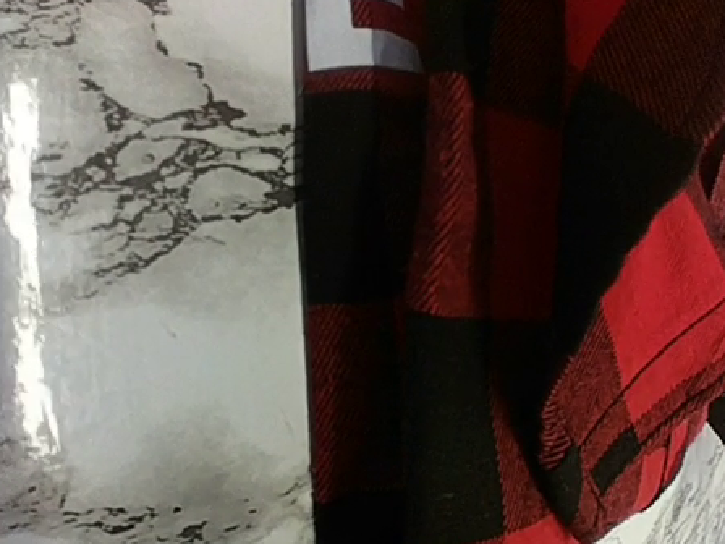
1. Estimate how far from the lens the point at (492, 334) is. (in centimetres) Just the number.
9.2
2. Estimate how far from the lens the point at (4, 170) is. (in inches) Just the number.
2.6
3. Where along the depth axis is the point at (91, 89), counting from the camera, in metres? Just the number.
0.074
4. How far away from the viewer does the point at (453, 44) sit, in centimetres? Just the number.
9.1
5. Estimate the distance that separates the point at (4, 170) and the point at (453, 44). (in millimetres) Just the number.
76
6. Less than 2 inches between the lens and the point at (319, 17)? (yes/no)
no
